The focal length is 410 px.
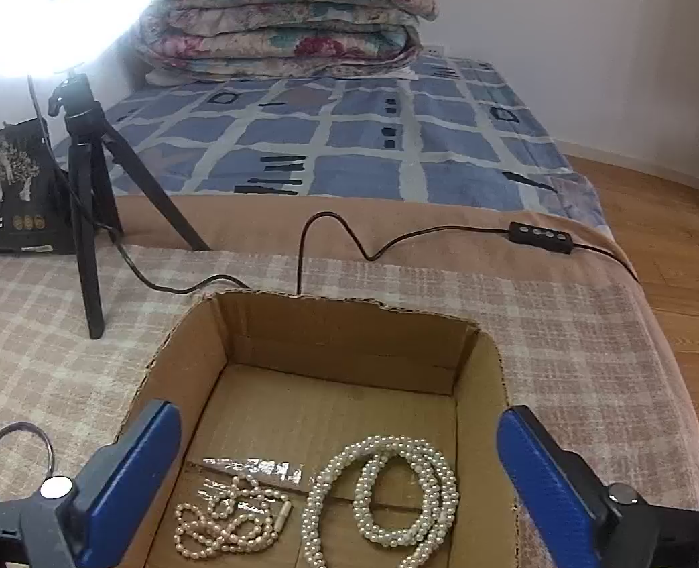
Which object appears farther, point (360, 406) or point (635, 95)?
point (635, 95)

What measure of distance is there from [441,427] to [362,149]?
1.469ft

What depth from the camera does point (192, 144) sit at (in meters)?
0.592

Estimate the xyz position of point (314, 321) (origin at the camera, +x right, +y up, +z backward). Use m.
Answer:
(-0.020, -0.022, -0.237)

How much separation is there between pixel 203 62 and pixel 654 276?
1.275 meters

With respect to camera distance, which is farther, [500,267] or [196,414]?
[500,267]

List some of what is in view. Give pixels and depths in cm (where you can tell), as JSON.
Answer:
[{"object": "cream bead strand", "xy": [225, 525]}, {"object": "shallow cardboard box", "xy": [352, 334], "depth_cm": 23.8}, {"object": "black tripod", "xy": [91, 223], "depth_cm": 27.1}, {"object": "white pearl necklace", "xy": [379, 505]}]

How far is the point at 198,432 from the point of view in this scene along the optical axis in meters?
0.225

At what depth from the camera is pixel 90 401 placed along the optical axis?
0.240 m

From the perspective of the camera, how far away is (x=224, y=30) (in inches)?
32.27

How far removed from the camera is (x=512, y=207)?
460 mm

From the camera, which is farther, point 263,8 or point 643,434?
point 263,8

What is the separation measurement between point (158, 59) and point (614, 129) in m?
1.571

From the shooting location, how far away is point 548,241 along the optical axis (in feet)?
1.232

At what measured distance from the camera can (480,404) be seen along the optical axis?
0.674 feet

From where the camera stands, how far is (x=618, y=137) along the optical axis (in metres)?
1.296

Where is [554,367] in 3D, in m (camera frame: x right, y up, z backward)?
(0.149, -0.060, -0.269)

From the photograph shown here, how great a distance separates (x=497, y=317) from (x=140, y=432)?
0.906ft
